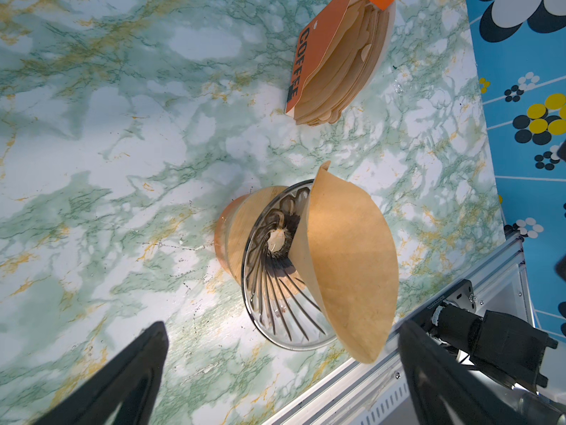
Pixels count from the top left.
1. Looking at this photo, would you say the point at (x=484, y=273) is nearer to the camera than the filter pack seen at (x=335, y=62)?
no
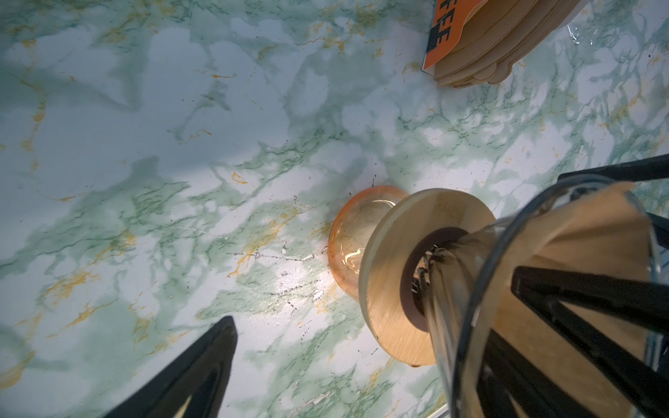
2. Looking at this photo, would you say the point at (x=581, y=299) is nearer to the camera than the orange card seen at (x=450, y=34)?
yes
